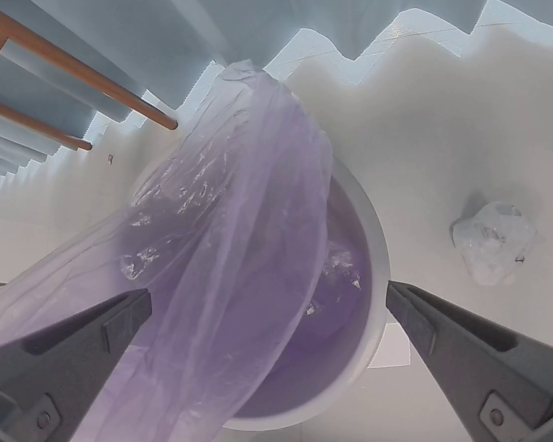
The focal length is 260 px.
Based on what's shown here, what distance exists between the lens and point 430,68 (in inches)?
13.92

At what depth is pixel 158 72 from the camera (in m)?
0.398

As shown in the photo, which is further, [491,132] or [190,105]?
[190,105]

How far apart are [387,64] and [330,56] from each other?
4.36 inches

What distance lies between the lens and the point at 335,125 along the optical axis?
0.407 m

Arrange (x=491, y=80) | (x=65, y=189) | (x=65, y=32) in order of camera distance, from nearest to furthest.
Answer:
1. (x=65, y=32)
2. (x=491, y=80)
3. (x=65, y=189)

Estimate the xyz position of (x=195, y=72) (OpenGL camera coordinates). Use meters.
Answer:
(-0.169, 0.300, -0.456)

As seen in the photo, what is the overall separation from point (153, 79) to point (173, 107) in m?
0.088

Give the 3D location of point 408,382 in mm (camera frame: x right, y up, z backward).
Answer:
(170, -220, -297)

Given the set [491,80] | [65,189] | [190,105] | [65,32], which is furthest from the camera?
[65,189]

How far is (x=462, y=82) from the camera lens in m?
0.333

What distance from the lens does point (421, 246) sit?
1.141 feet

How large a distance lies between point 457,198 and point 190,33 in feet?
1.754

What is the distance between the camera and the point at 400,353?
32.0cm

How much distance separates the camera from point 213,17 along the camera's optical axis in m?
0.279

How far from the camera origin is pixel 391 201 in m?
0.368

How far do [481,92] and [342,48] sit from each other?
0.822 feet

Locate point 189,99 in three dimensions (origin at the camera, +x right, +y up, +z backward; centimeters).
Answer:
(-19.4, 26.1, -50.1)

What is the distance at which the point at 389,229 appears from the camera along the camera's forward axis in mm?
367

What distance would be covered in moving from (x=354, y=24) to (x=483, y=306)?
447 mm

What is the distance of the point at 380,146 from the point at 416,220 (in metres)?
0.127

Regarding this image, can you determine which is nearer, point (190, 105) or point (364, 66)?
point (364, 66)
